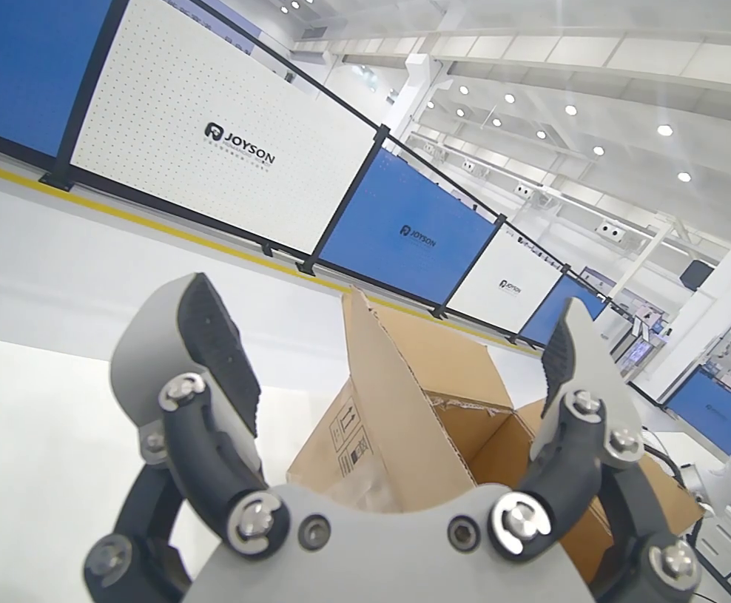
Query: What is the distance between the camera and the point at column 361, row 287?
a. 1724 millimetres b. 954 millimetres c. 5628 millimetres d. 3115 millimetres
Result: d.
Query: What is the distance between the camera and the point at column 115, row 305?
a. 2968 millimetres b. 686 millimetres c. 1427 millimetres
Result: c.
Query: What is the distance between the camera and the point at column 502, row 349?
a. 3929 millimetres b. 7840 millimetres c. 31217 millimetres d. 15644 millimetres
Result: a.
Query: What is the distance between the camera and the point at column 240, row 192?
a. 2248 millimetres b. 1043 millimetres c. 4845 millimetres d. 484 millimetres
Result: a.
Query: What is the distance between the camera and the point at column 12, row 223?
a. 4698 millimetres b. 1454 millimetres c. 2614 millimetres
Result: b.
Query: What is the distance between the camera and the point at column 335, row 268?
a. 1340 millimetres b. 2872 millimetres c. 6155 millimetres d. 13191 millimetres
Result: b.
